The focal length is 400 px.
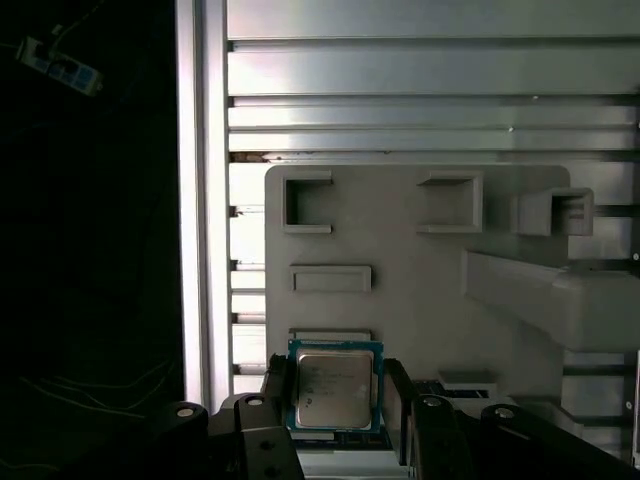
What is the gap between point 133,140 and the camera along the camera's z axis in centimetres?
110.7

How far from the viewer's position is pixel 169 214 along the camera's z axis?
1125 mm

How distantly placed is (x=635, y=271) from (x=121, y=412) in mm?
1293

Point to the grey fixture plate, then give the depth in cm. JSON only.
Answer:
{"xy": [400, 289], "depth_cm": 28.6}

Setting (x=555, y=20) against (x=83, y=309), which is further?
(x=83, y=309)

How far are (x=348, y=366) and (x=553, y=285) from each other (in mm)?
90

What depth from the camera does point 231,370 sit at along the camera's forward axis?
30.2cm

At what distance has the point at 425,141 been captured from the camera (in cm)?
28.7

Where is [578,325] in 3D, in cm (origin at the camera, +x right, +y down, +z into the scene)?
(9.7, 2.9, 14.7)

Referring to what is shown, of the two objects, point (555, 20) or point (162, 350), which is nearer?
point (555, 20)

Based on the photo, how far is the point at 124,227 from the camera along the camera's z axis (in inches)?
44.30

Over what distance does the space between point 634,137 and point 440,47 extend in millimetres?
154

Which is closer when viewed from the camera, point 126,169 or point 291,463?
point 291,463

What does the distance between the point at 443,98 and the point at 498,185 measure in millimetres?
74

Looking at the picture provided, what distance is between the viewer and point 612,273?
0.15m

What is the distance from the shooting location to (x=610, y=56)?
0.911 ft

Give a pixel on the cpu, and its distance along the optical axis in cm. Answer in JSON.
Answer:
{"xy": [334, 387], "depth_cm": 14.5}

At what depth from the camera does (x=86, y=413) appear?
3.845 feet

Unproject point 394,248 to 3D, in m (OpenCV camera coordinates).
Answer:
(0.055, 0.001, 0.284)
